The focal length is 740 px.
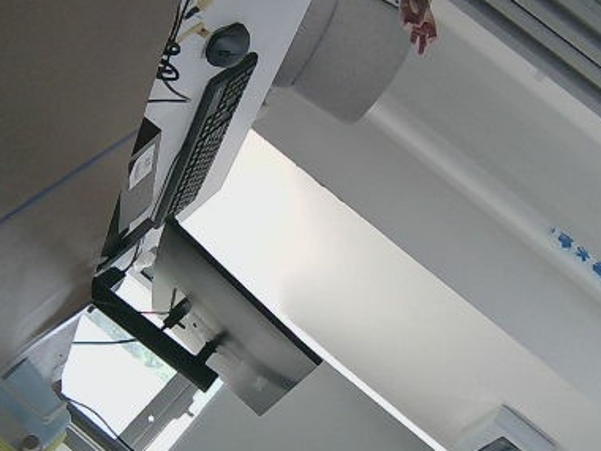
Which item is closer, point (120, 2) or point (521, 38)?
point (521, 38)

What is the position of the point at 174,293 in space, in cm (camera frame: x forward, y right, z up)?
(128.0, -21.9, -11.9)

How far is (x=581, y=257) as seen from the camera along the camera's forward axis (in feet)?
8.24

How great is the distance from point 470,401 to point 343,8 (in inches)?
59.00

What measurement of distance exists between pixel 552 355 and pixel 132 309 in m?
1.64

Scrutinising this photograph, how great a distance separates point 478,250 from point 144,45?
6.579 ft

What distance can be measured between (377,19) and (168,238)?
1.20 meters

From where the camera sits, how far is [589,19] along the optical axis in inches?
19.61

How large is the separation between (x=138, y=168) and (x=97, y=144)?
0.27 meters

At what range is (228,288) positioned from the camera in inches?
43.34

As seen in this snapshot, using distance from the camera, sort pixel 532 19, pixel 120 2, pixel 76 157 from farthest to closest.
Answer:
pixel 76 157, pixel 120 2, pixel 532 19

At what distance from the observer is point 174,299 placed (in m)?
1.31

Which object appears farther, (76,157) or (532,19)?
(76,157)

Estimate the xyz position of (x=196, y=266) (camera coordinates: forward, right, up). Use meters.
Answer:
(1.128, -0.159, -0.063)

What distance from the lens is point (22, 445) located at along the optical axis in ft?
2.13

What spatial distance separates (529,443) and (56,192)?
224.2 cm

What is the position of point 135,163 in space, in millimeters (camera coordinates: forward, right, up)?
(1027, -230, 86)

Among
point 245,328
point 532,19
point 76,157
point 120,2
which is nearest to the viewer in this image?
point 532,19

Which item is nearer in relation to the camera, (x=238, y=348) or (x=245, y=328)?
(x=245, y=328)

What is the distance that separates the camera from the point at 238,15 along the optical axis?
117.7 cm

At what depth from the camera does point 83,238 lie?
0.95m

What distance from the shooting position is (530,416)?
8.498 ft

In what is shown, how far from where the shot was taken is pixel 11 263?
2.661 feet
